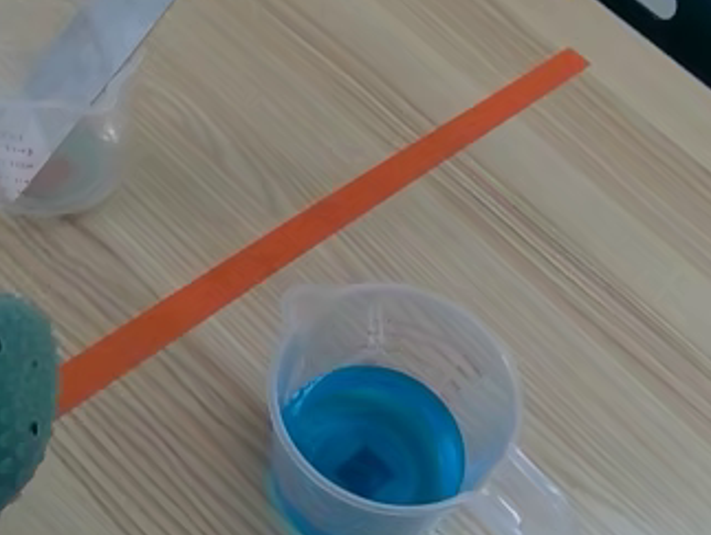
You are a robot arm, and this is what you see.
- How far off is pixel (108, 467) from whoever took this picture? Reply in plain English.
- From where the picture was taken, pixel (108, 467) is about 14.5 inches away.
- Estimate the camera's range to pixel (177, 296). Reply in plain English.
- From the look of it, pixel (177, 296) is 16.6 inches from the camera.
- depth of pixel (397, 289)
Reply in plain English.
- Seen from the camera, pixel (397, 289) lies at a depth of 13.2 inches.
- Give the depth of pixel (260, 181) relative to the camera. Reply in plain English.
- Pixel (260, 181) sits 18.5 inches from the camera.
